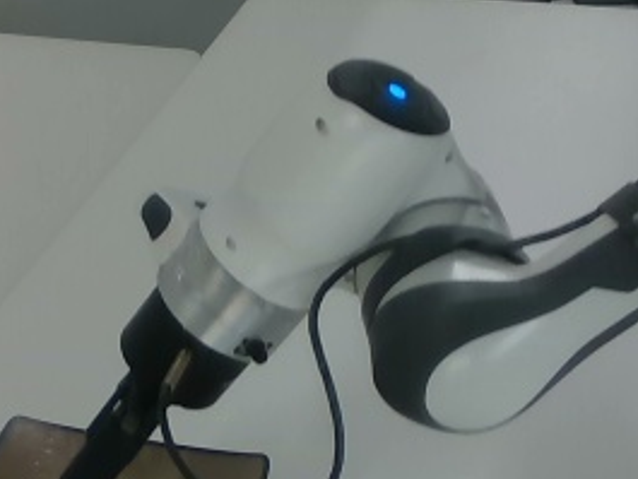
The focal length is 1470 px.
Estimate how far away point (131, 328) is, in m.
0.894
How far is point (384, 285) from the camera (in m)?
0.814
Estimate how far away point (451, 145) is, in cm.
80.1
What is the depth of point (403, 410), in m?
0.807
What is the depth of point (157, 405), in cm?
88.8
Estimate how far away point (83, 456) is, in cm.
87.9
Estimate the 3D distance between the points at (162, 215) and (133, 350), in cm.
8.3
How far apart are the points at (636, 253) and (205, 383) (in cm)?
26.1
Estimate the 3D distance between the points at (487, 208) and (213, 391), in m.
0.194
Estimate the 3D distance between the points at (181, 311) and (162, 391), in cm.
5.8
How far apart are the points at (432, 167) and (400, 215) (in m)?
0.041
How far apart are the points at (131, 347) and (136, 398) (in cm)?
3.1
